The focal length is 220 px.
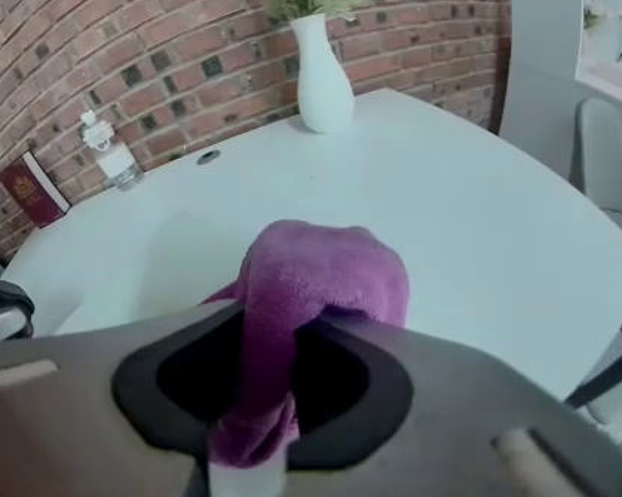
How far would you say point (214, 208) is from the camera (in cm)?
31.7

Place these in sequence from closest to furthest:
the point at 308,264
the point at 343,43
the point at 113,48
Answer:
the point at 308,264 → the point at 113,48 → the point at 343,43

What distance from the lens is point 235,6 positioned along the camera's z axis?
0.27 m

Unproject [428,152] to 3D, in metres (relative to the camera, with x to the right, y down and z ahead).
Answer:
(0.179, -0.133, 0.301)

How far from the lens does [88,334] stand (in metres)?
0.05

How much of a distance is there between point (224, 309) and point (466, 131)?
0.43m

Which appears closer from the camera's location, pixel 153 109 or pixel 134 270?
pixel 134 270

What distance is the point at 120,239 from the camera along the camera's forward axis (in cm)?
31.5

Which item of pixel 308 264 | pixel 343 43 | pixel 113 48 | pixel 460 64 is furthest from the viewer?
pixel 460 64

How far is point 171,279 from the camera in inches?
9.81

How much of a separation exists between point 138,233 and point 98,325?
16.6 cm

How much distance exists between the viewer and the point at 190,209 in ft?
1.07

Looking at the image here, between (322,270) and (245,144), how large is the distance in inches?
16.85

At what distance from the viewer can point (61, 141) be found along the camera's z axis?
0.32 m

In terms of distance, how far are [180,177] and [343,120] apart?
0.35 metres

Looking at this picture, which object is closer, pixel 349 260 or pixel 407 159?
pixel 349 260

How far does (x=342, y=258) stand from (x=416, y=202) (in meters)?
0.19

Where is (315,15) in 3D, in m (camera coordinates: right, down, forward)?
(0.024, -0.339, 0.223)

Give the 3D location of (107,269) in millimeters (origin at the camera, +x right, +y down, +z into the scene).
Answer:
(-317, 52, 277)

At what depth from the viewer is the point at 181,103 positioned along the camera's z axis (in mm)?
384

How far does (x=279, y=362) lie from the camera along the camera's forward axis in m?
0.10

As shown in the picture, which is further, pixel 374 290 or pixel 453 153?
pixel 453 153

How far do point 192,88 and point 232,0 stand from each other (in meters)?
0.22
